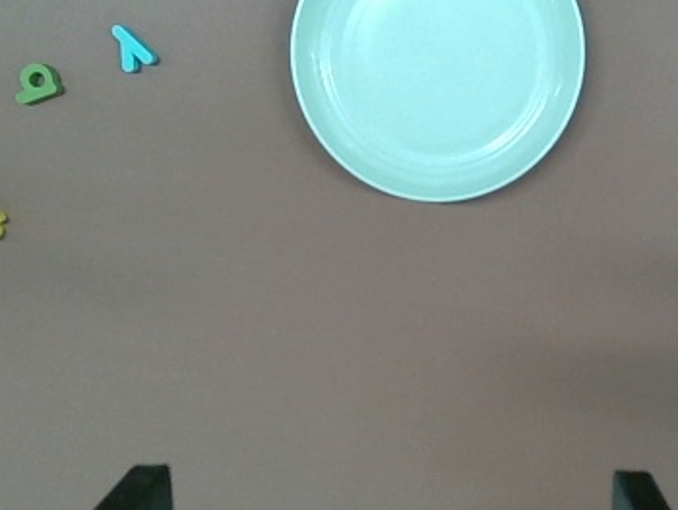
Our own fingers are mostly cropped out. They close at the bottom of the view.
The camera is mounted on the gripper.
[request] need to line up on the blue plate at (436, 26), how much each way
[reply] right 0.006 m, then up 0.148 m
[request] how far in front of the tool tip is the blue plate at (436, 26), along the approach
[reply] 0.376 m
